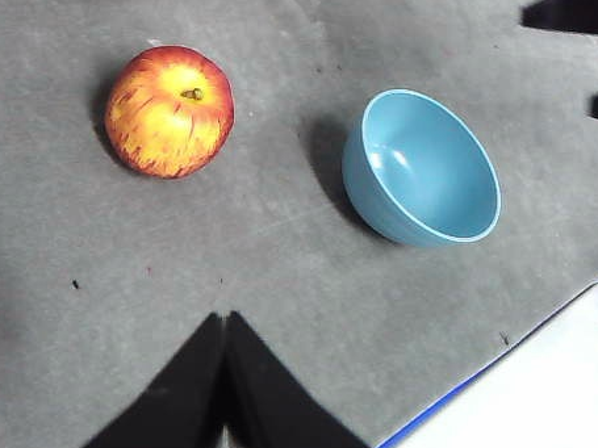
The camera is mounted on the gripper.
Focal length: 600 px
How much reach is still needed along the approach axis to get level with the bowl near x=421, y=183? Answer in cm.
Around 33.8 centimeters to go.

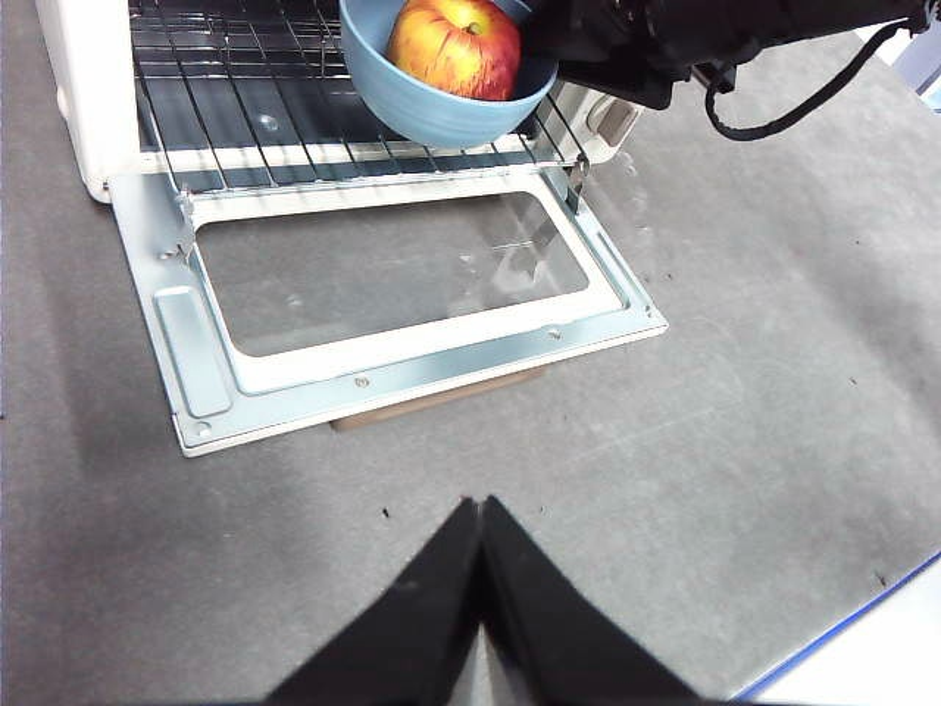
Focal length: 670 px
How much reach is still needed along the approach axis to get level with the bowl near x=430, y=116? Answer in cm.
Around 25.9 centimeters to go.

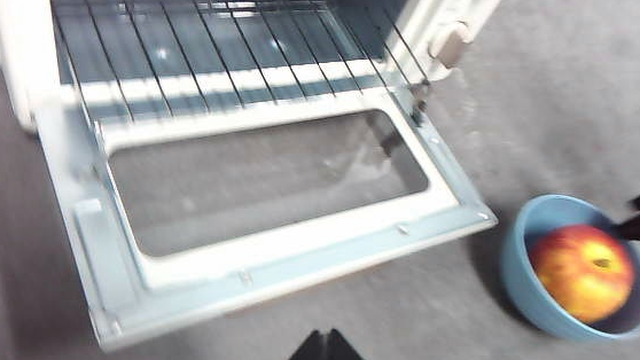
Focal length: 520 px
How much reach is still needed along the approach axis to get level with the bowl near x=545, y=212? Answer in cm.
Around 30.1 centimeters to go.

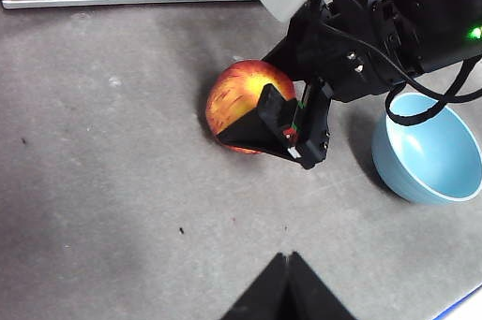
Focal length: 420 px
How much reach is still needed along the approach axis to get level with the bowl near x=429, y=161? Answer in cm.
Around 33.6 centimeters to go.

